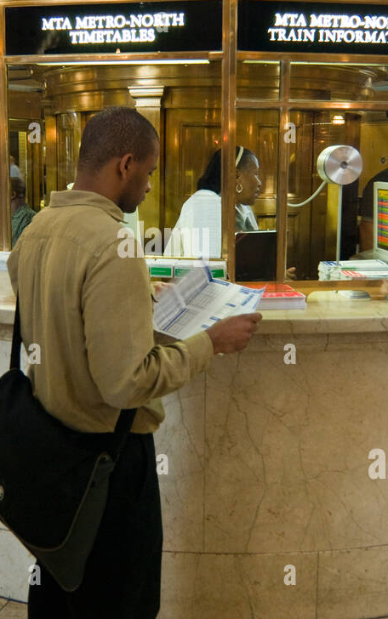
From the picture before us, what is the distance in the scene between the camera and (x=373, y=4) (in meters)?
3.88

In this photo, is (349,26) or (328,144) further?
(328,144)

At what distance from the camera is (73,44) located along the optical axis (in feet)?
13.0

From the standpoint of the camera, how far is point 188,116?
575 cm

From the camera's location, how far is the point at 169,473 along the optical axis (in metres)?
3.50

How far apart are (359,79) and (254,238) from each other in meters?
2.27

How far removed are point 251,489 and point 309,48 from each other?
2.25m

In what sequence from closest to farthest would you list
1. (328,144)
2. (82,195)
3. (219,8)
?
1. (82,195)
2. (219,8)
3. (328,144)

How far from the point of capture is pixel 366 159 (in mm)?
5569

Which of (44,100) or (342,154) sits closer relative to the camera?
(342,154)

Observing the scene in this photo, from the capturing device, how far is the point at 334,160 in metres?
4.15

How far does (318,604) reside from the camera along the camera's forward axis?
143 inches

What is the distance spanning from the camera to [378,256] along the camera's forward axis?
4340 millimetres

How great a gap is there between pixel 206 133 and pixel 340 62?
6.59ft

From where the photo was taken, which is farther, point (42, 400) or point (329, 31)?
point (329, 31)

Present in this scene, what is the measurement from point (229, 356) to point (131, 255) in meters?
1.50

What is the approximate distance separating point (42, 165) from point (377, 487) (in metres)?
5.55

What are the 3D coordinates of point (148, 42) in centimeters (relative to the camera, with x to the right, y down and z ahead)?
(-24, -141, 388)

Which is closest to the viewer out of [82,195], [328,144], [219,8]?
[82,195]

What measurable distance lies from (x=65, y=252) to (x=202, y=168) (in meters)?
4.00

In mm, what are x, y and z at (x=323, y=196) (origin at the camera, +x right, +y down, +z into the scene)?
(1068, -935, 6169)

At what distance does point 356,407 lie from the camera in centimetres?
355

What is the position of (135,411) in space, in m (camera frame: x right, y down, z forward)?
(-0.17, 0.30, 2.19)
